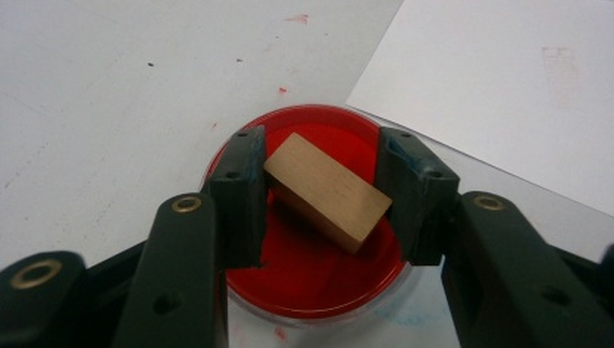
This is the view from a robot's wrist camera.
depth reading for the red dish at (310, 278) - 0.100 m
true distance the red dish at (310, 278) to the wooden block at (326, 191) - 0.032 m
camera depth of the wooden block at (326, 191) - 0.086 m
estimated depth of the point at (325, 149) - 0.119 m
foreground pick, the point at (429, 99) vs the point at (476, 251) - the point at (476, 251)
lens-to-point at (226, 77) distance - 0.148 m
